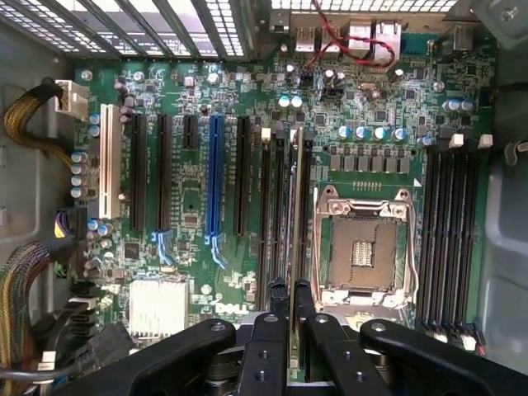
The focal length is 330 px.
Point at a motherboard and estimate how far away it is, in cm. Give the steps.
Location: (202, 160)
Edge pixels: (75, 198), (485, 180)
Span in the image = √((485 − 75)² + (198 − 180)²) = 410 px
Real span ≈ 32.0 cm
Depth = focal length × real span / span in the image = 330 × 32.0 / 410 = 25.8 cm
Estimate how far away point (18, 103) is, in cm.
18.7
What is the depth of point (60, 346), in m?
0.23
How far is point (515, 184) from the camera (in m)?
0.22
